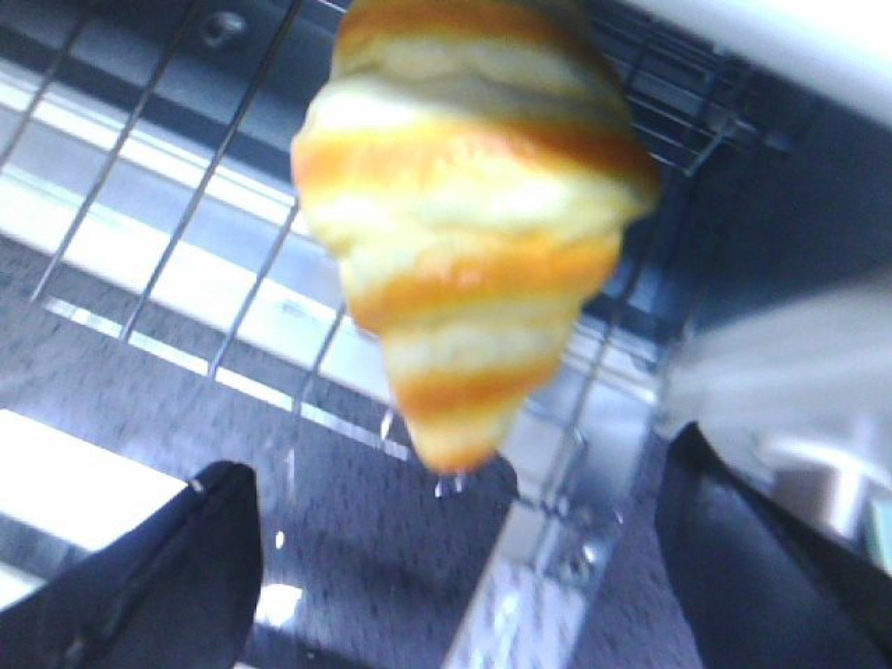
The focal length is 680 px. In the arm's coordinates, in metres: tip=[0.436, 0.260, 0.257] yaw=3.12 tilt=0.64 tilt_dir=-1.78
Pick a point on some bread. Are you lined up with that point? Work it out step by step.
Bread: at (471, 167)
Going straight down, the gripper lands at: (404, 509)
Gap right in the image ≈ 0.005 m
Gap up in the image ≈ 0.066 m
Image right, in the arm's axes = (cos(yaw), sin(yaw)) = (cos(3.12), sin(3.12)) = (-1.000, 0.022)
Image up, in the arm's axes = (-sin(yaw), cos(yaw)) = (-0.022, -1.000)
Move = gap right · image right + gap up · image up = 0.005 · (-1.000, 0.022) + 0.066 · (-0.022, -1.000) = (-0.006, -0.066) m
New position = tip + move = (0.436, 0.260) + (-0.006, -0.066) = (0.430, 0.194) m
Length of the move = √((-0.006)² + (-0.066)²) = 0.066 m
Lined up (within 0.02 m)? 0.066 ≥ 0.02, so no
